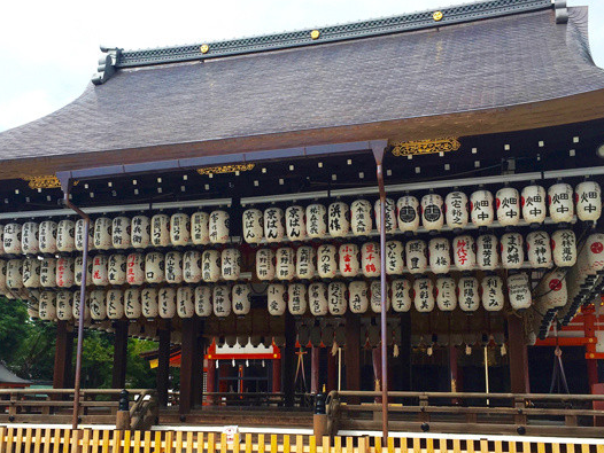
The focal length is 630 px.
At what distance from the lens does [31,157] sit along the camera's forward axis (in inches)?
424

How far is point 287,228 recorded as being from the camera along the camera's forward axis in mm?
10768

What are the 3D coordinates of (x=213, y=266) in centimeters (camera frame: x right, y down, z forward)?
(-161, 73, 1139)

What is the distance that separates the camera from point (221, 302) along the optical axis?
11.9 metres

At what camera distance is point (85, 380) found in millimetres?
41232

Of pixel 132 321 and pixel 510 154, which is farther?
pixel 132 321

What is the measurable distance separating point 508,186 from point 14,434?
9368 millimetres

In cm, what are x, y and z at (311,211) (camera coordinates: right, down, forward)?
(16, -24, 1058)

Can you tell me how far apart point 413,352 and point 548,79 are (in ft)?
37.2

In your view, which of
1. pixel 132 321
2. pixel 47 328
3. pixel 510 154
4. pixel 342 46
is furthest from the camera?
pixel 47 328

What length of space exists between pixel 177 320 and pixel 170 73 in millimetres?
7412

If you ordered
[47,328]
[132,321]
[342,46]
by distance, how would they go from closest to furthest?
[132,321], [342,46], [47,328]

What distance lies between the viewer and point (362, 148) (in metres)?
9.29

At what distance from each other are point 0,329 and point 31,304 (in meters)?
22.4

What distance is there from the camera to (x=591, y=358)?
2080 cm

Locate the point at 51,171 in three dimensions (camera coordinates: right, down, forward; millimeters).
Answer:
(-4300, -943, 10789)

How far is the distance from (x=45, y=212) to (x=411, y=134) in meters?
7.13

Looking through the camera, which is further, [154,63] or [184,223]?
[154,63]

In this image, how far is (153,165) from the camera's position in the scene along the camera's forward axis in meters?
10.3

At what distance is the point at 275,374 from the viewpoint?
21817 millimetres

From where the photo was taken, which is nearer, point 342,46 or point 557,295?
point 557,295

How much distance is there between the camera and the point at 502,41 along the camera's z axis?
48.9 ft

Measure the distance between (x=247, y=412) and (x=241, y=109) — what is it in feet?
20.4
